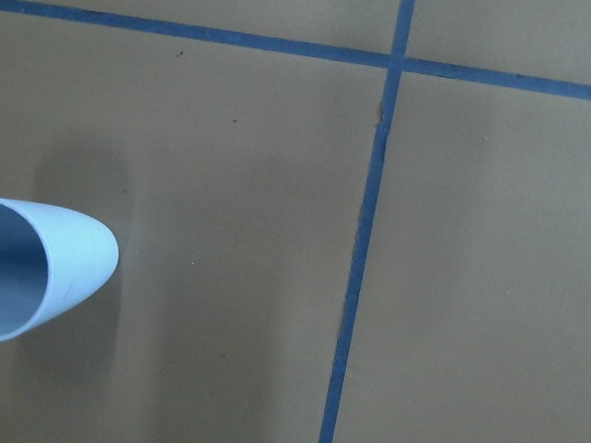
Say how far the point at column 251, row 126 is from the point at column 204, row 241.
A) 16.4cm
B) 9.3cm
Answer: B)
How much distance separates the camera from the point at column 488, row 75?
A) 32.4cm
B) 56.1cm
C) 18.7cm
Answer: A)
Check: the point at column 345, row 243 nearer than 44cm to camera?
A) Yes
B) No
Answer: A)
In the actual world, the point at column 326, row 74 is how far from the point at column 345, row 243?
A) 12.3cm
B) 23.8cm
Answer: A)
what depth is the point at column 472, row 60 at
A) 17.5cm
B) 32.4cm
Answer: B)
What is the direct line distance between the point at column 472, row 60 and the point at column 205, row 260?
A) 11.9cm
B) 24.1cm
C) 5.9cm
D) 48.8cm
Answer: B)
What's the camera's distance to the point at column 326, row 74?
A) 33.2cm
B) 23.6cm
Answer: A)
